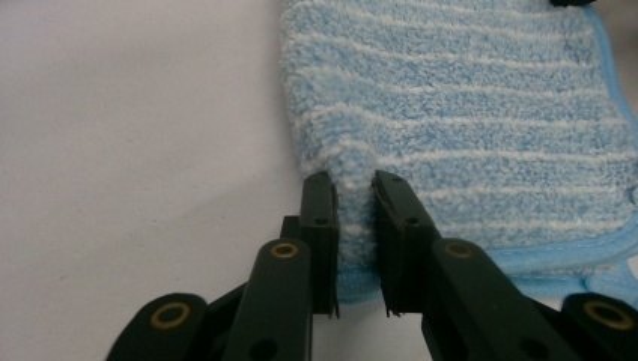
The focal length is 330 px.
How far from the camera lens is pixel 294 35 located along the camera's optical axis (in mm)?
115

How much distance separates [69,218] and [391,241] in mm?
97

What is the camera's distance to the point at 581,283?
108 mm

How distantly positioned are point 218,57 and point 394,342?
124 mm

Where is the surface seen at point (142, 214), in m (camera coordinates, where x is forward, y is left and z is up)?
(0.105, 0.057, -0.011)

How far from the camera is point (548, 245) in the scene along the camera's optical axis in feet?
0.346

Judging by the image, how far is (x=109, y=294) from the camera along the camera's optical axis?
96mm

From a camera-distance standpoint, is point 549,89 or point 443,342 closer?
point 443,342

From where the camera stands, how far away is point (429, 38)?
0.469ft

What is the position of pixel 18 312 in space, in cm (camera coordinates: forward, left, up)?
(9.0, 8.3, -3.6)

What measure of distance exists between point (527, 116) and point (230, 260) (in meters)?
0.131

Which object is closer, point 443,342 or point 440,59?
point 443,342

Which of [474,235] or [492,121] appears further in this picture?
[492,121]

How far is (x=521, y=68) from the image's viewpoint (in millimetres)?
151

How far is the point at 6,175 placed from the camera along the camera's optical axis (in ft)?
0.330

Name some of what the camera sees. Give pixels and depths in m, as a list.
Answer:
- cloth [467, 113]: 0.127 m

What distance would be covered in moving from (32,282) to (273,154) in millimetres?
81

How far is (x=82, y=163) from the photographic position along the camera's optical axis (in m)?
0.106
